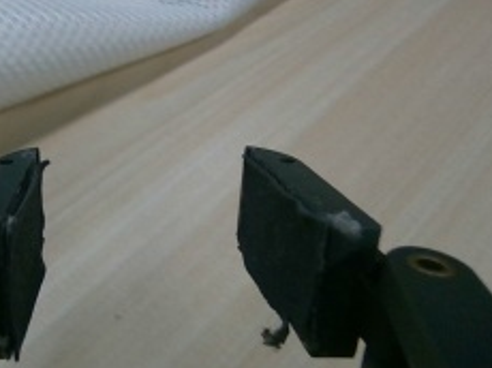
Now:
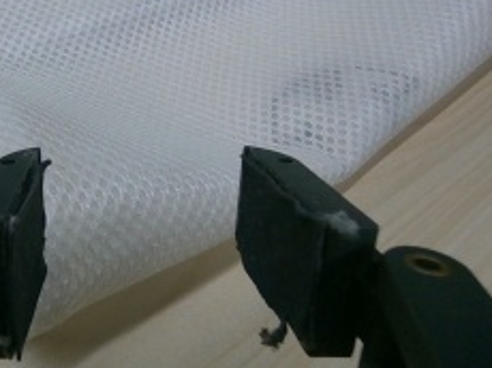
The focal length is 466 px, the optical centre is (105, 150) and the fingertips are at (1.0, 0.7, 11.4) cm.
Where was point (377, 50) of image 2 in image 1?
out of view
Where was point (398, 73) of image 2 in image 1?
out of view
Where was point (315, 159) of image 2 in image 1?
[192, 12]
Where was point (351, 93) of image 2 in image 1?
out of view
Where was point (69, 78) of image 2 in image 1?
out of view
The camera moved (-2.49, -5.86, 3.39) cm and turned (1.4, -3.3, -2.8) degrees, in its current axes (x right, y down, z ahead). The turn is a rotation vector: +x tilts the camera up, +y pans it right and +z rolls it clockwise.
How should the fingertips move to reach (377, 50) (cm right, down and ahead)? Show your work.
Same point in image 1: out of view, so can't triangulate
Estimated depth ≈ 20.2 cm
Right of the camera = (x − centre x) × depth / focal length = (377 − 105) × 20.2 / 466 = 11.8 cm
Down from the camera = (y − centre y) × depth / focal length = (50 − 150) × 20.2 / 466 = -4.3 cm
Offset = (right, down, depth) − fingertips = (11.8, -4.3, 20.2) − (1.0, 0.7, 11.4) = (10.8, -5.0, 8.8) cm
Between the fingers? no
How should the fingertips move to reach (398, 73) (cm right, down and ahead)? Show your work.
Same point in image 1: out of view, so can't triangulate
Estimated depth ≈ 19.1 cm
Right of the camera ≈ 12.2 cm
Down from the camera ≈ -3.2 cm
Offset = (right, down, depth) − fingertips = (12.2, -3.2, 19.1) − (1.0, 0.7, 11.4) = (11.2, -3.9, 7.7) cm
Between the fingers? no
